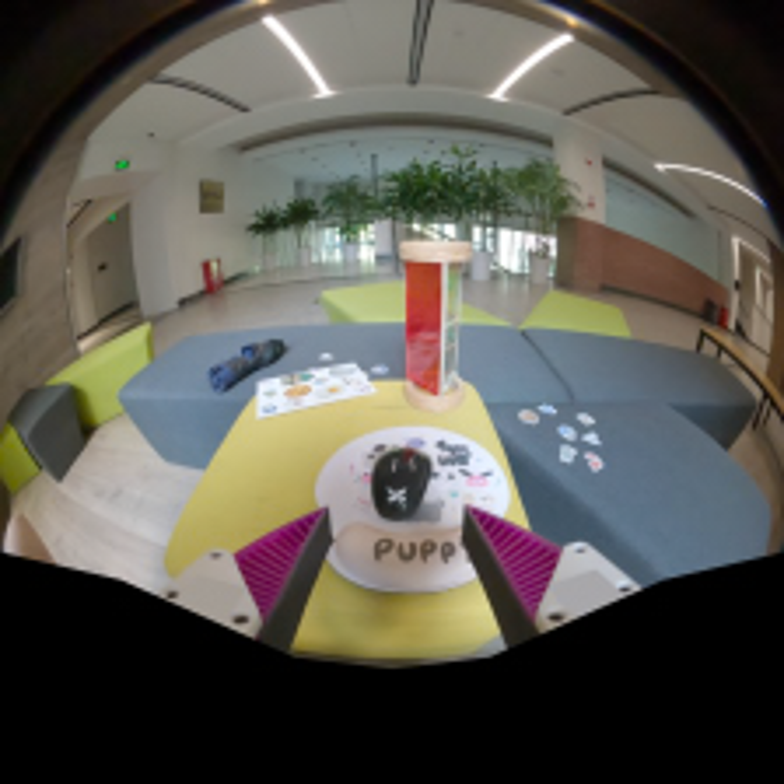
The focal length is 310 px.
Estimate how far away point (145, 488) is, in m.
0.809
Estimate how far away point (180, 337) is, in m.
2.556
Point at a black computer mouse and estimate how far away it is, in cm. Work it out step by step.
Pixel: (397, 481)
Edges: (372, 484), (425, 484)
Apparent size = 425 − 372 = 53 px
Actual size ≈ 5.4 cm
Depth = focal length × actual size ÷ apparent size = 310 × 5.4 ÷ 53 = 31.6 cm
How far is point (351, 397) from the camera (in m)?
0.521
